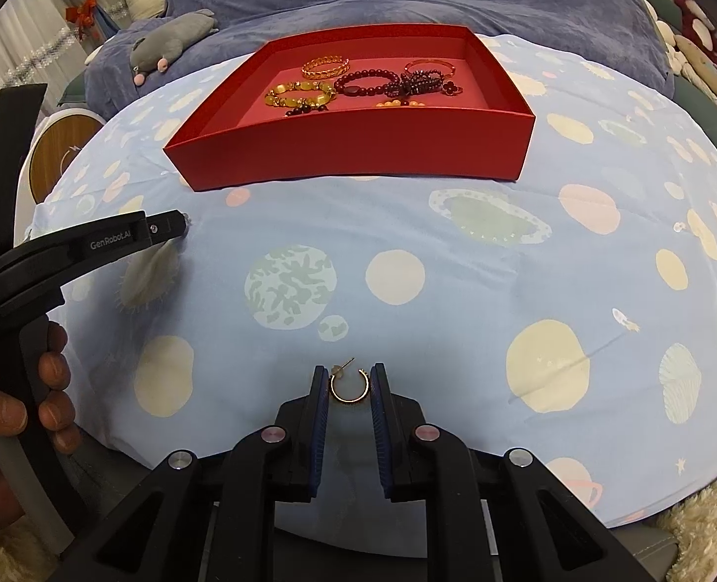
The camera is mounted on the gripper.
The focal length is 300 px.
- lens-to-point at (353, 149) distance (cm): 16.8
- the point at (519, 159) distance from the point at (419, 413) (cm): 15.3
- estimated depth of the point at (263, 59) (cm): 27.2
